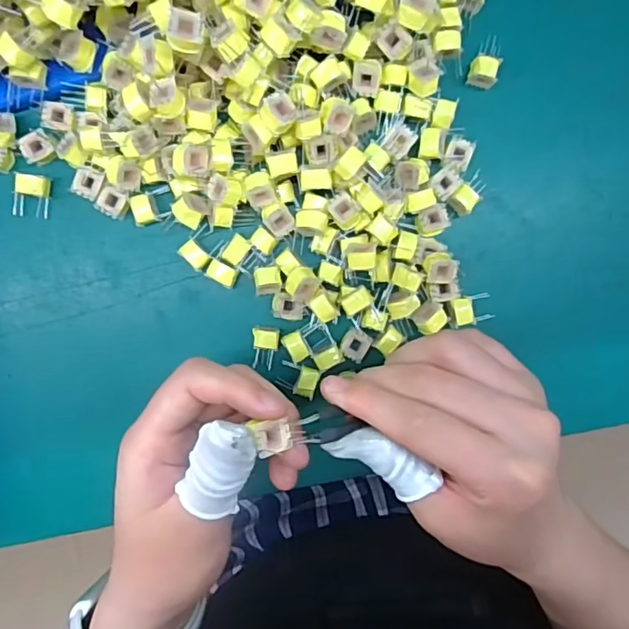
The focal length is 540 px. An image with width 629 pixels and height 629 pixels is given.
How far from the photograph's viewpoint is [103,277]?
11.91 inches

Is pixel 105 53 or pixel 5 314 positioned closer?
pixel 105 53

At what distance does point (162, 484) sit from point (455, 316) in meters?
0.17

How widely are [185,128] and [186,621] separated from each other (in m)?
0.25

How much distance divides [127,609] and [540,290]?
269 millimetres

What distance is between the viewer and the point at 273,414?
210mm

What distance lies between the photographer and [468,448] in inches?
8.17

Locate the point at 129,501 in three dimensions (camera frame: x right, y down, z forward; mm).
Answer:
(-78, 78, 225)

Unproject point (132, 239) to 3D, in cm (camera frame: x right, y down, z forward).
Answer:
(-10.2, -4.2, 30.2)

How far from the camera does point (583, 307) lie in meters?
0.31

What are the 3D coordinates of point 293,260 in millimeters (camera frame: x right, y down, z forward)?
(-11, -29, 289)

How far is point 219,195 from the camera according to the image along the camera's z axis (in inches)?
10.87

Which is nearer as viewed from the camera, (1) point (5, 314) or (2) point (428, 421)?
(2) point (428, 421)

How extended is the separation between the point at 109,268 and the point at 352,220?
13.9 centimetres

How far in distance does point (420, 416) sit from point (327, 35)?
0.19 meters

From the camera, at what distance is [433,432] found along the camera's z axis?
0.692ft

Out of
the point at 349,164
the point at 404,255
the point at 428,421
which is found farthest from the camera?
the point at 404,255

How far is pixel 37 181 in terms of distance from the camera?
0.942ft

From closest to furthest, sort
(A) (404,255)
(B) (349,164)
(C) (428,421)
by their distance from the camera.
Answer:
(C) (428,421) → (B) (349,164) → (A) (404,255)

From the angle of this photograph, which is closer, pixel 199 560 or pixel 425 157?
pixel 199 560

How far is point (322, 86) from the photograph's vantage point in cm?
27.4

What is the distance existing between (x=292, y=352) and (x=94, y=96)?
6.68 inches

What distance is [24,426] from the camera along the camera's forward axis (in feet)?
1.01
